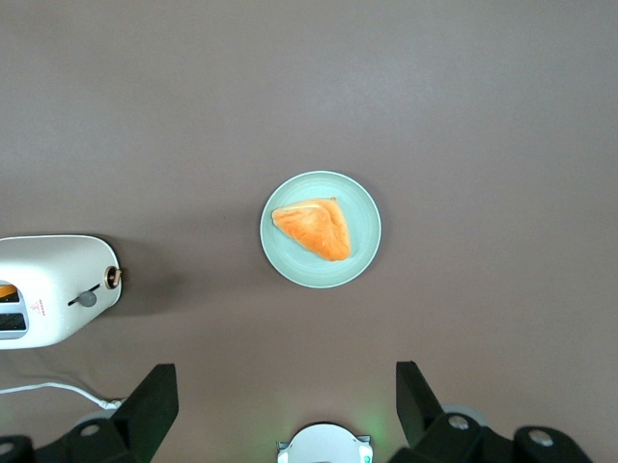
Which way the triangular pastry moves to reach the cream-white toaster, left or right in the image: left.
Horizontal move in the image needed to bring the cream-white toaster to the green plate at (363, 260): right.
